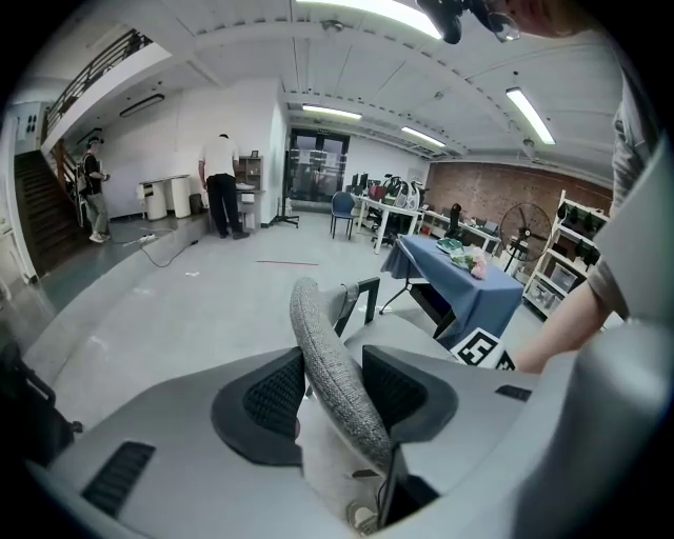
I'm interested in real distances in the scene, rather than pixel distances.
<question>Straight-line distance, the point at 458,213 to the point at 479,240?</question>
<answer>104 cm</answer>
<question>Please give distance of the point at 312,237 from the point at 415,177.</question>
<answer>469 cm</answer>
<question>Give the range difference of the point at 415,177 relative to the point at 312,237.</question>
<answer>208 cm</answer>
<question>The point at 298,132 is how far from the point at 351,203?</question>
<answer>336 cm</answer>
